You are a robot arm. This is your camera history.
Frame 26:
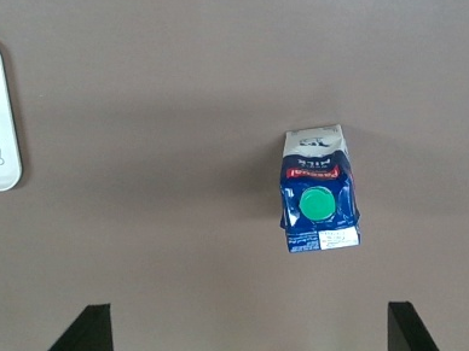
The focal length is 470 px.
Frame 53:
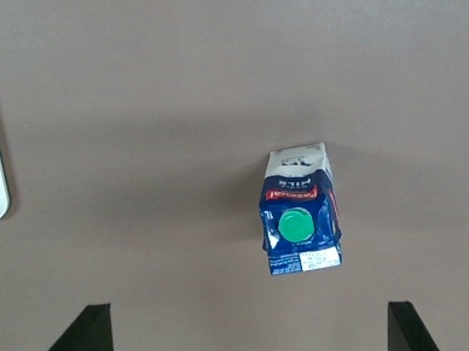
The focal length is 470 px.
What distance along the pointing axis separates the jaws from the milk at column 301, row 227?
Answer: 27.5 cm
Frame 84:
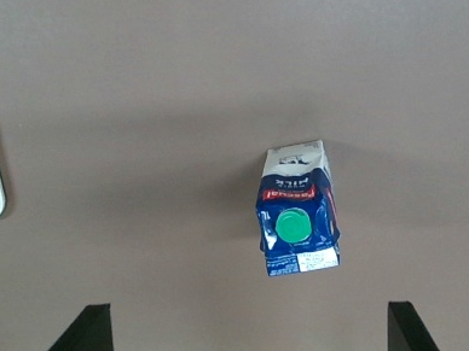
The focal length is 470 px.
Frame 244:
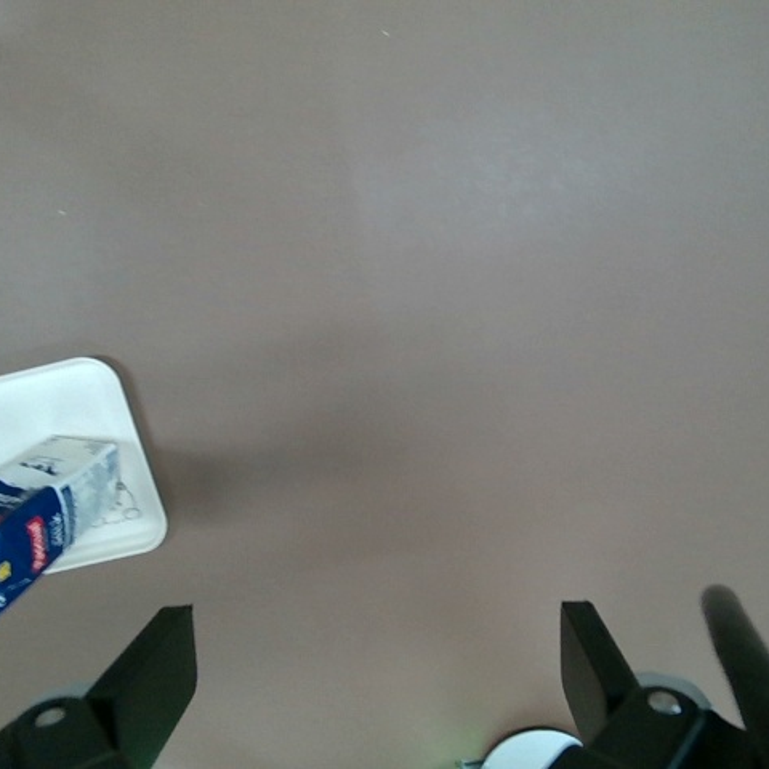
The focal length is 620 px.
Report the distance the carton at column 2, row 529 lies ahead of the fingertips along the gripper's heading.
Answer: 31.0 cm
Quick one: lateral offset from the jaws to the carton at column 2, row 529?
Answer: left 31.0 cm
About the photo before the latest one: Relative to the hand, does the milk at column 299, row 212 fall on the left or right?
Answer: right
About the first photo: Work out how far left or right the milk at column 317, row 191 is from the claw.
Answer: right 4.9 cm
